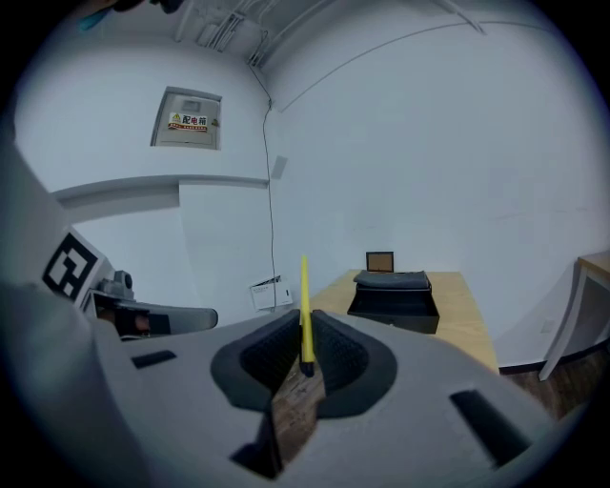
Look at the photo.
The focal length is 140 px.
How much further from the camera does the point at <292, 176> appear to be than the knife located at <303, 300> (cm)? No need to be exact.
95 cm

Is the distance from the camera to the point at <184, 177> smaller than the distance from the camera to the point at <225, 311>? Answer yes or no.
yes

Please give distance of the point at <245, 146> from the point at <184, 177>. Answer in cm. No need to be exact.
50 cm

Between the point at <238, 231> and the point at <295, 274>, which is nearer the lens?
the point at <238, 231>

